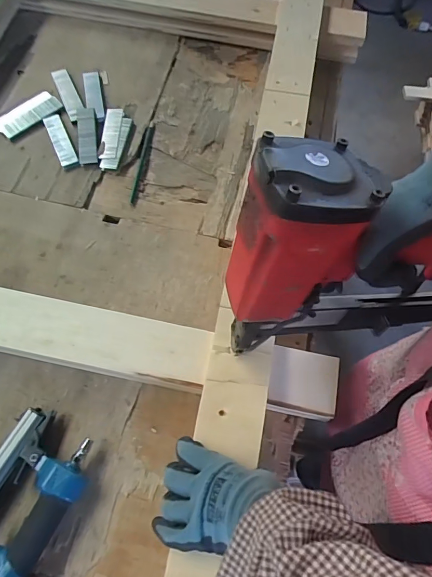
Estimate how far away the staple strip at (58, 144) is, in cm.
61.9
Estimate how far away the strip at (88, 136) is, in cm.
62.1
